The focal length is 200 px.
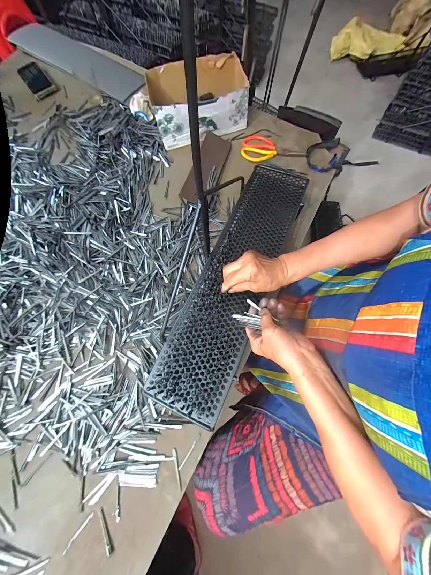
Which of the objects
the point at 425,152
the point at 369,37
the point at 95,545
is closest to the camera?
the point at 95,545

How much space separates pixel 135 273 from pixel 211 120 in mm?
515

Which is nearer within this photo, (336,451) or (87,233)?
(336,451)

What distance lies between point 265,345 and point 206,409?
0.16 m

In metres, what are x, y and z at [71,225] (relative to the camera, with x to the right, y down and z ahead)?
(-0.383, -0.166, 0.538)

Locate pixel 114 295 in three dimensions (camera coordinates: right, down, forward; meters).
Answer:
(-0.242, 0.020, 0.483)

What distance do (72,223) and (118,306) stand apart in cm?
27.3

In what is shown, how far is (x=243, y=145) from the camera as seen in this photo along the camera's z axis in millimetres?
635

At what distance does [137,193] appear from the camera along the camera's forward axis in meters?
0.60

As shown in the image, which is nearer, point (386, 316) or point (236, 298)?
point (386, 316)

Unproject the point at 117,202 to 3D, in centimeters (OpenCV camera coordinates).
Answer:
(-27.3, -23.7, 56.3)

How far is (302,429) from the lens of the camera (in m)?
0.36

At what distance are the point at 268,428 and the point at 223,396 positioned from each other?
0.382 feet

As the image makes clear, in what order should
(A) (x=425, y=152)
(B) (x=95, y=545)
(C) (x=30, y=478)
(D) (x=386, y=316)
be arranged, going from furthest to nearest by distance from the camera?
(A) (x=425, y=152)
(C) (x=30, y=478)
(B) (x=95, y=545)
(D) (x=386, y=316)

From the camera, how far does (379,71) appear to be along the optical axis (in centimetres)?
144.7

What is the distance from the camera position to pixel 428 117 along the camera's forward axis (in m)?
1.08

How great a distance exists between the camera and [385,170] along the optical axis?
1.19m

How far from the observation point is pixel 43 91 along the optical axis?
2.411 ft

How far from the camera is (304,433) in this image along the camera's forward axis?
0.35m

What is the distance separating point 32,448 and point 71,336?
0.21 meters

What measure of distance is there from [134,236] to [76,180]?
286 millimetres

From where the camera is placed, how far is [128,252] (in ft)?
1.73

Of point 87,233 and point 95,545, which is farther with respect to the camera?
point 87,233
